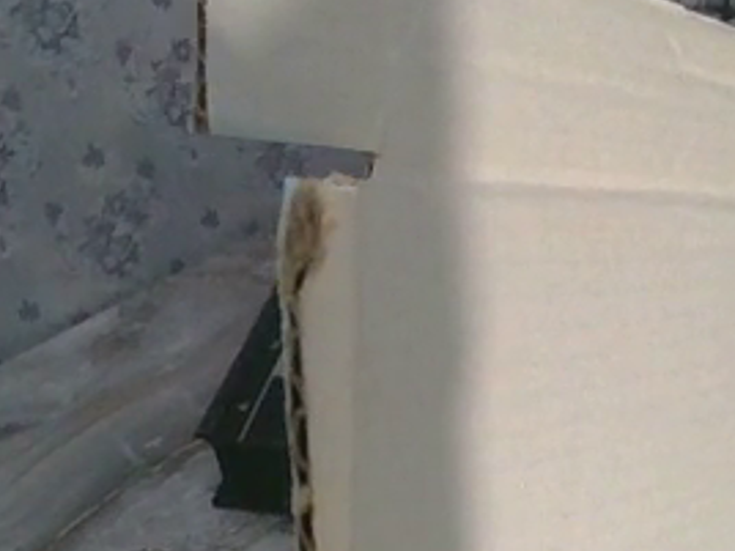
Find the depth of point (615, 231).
It's roughly 14.7 cm from the lens.
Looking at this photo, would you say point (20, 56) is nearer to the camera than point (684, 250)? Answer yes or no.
No.
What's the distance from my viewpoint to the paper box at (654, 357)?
16.0 cm.
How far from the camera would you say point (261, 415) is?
Its depth is about 42.9 cm.
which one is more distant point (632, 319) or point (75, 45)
Point (75, 45) lies farther out.
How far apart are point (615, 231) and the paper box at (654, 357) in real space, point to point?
They're about 2.3 cm apart.
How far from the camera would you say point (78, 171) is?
Its depth is about 54.1 cm.
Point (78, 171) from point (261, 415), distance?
Roughly 18.8 cm in a straight line.
